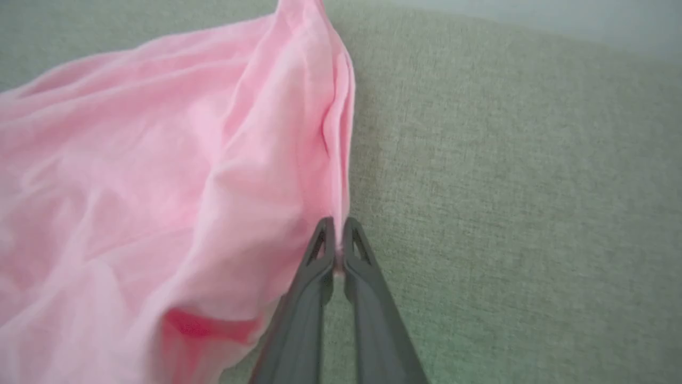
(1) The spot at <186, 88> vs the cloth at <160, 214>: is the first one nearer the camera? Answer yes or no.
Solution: No.
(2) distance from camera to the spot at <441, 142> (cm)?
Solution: 14.6 cm.
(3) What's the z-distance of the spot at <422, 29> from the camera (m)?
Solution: 0.185 m.
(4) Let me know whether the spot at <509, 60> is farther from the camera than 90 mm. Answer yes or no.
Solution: Yes.
